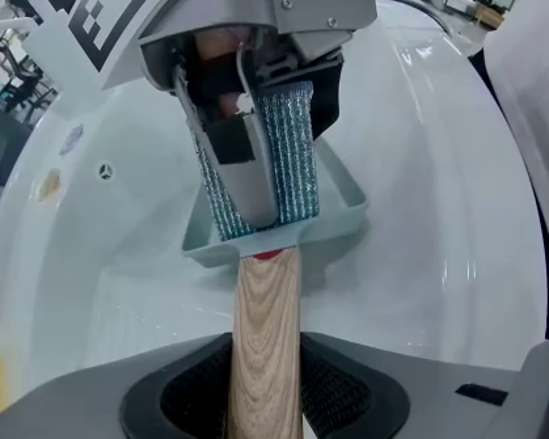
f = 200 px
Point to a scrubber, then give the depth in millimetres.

(x=286, y=159), 123 mm

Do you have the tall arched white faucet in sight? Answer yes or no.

No

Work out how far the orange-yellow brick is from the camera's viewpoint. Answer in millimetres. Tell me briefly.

The camera can't see the orange-yellow brick from here.

